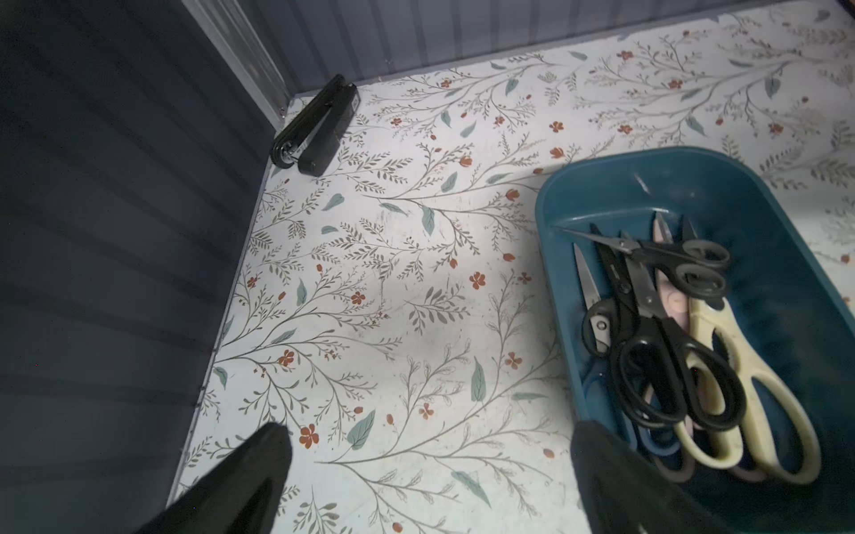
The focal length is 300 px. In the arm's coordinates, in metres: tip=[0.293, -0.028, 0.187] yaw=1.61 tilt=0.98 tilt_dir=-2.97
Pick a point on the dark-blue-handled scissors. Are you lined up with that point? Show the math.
Dark-blue-handled scissors: at (693, 262)
Where the gripper would land if lowered vertically: (468, 438)
Gap right in the picture ≈ 0.195 m
Gap up in the picture ≈ 0.117 m
Picture right, in the arm's axes = (cos(yaw), sin(yaw)) = (cos(1.61), sin(1.61)) = (-0.039, 0.999)
Picture up, in the arm's axes = (-sin(yaw), cos(yaw)) = (-0.999, -0.039)
Move = gap right * picture right + gap up * picture up = 0.195 * (-0.039, 0.999) + 0.117 * (-0.999, -0.039) = (-0.124, 0.190) m
Target = tip + move = (0.293, -0.028) + (-0.124, 0.190) = (0.169, 0.162) m
Length of the move = sqrt((-0.124)^2 + 0.190^2) = 0.227 m
Lined up (within 0.02 m)? 0.227 >= 0.02, so no
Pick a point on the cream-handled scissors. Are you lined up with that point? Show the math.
Cream-handled scissors: at (710, 321)
Where the gripper would land if lowered vertically: (468, 438)
Gap right in the picture ≈ 0.195 m
Gap up in the picture ≈ 0.073 m
Picture right, in the arm's axes = (cos(yaw), sin(yaw)) = (cos(1.61), sin(1.61)) = (-0.039, 0.999)
Picture up, in the arm's axes = (-sin(yaw), cos(yaw)) = (-0.999, -0.039)
Move = gap right * picture right + gap up * picture up = 0.195 * (-0.039, 0.999) + 0.073 * (-0.999, -0.039) = (-0.081, 0.192) m
Target = tip + move = (0.293, -0.028) + (-0.081, 0.192) = (0.212, 0.164) m
Length of the move = sqrt((-0.081)^2 + 0.192^2) = 0.208 m
Lined up (within 0.02 m)? 0.208 >= 0.02, so no
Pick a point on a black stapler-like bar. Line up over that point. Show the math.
Black stapler-like bar: at (307, 141)
Where the gripper would land if lowered vertically: (468, 438)
Gap right in the picture ≈ -0.196 m
Gap up in the picture ≈ 0.341 m
Picture right, in the arm's axes = (cos(yaw), sin(yaw)) = (cos(1.61), sin(1.61)) = (-0.039, 0.999)
Picture up, in the arm's axes = (-sin(yaw), cos(yaw)) = (-0.999, -0.039)
Move = gap right * picture right + gap up * picture up = -0.196 * (-0.039, 0.999) + 0.341 * (-0.999, -0.039) = (-0.333, -0.209) m
Target = tip + move = (0.293, -0.028) + (-0.333, -0.209) = (-0.040, -0.237) m
Length of the move = sqrt((-0.333)^2 + (-0.209)^2) = 0.393 m
Lined up before moving (within 0.02 m)? 0.393 >= 0.02, so no
